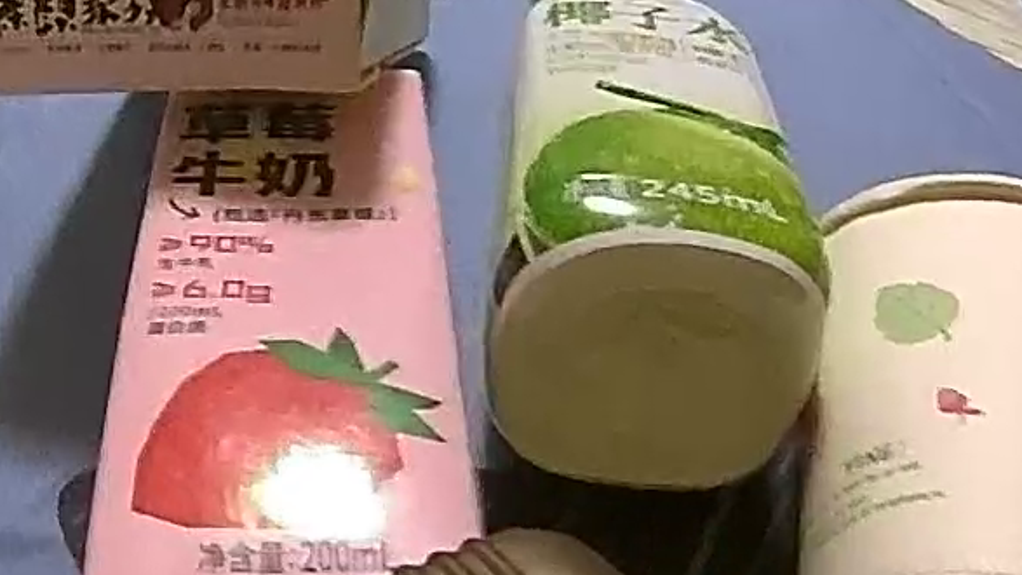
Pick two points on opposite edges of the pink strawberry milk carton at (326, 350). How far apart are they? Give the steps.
Real size ≈ 4.8 cm
Endpoints: (115, 378), (455, 333)
Size in pixels = √((455 - 115)² + (378 - 333)²) = 343 px
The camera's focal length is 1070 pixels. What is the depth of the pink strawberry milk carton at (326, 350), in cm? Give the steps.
Distance from the camera = focal length · real size / size in pixels = 1070 · 4.8 / 343 = 15.0 cm
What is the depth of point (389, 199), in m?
0.174
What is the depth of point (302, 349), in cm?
14.9
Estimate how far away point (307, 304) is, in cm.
15.5
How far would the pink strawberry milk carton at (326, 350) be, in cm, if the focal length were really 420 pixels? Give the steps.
Distance from the camera = focal length · real size / size in pixels = 420 · 4.8 / 343 = 5.9 cm
